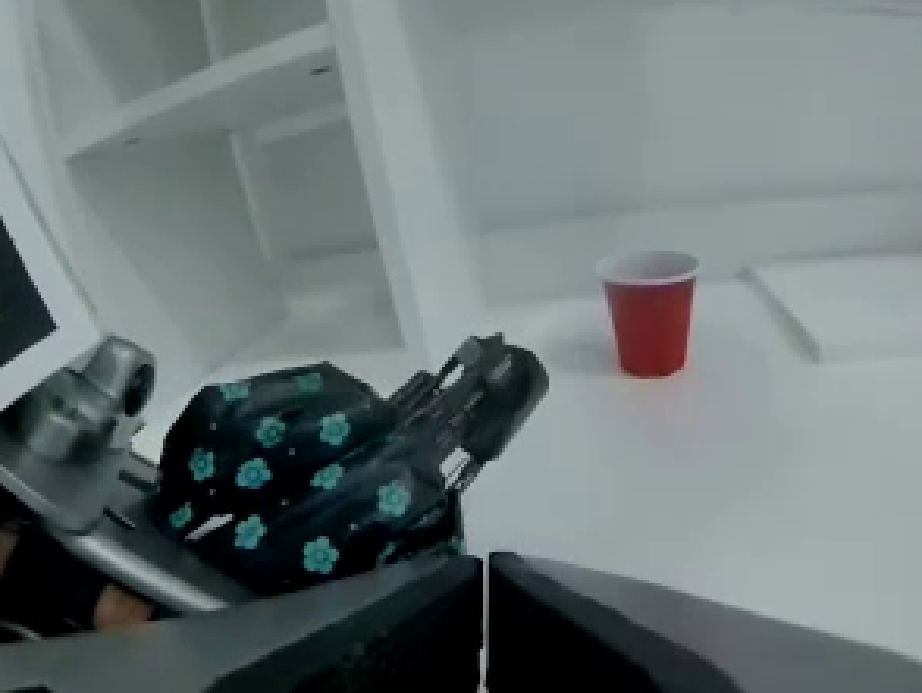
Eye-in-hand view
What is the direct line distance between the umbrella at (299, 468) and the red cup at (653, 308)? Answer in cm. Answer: 26.2 cm
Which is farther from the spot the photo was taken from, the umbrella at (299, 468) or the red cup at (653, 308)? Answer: the red cup
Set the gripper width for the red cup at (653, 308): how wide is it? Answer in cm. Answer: 5.9 cm
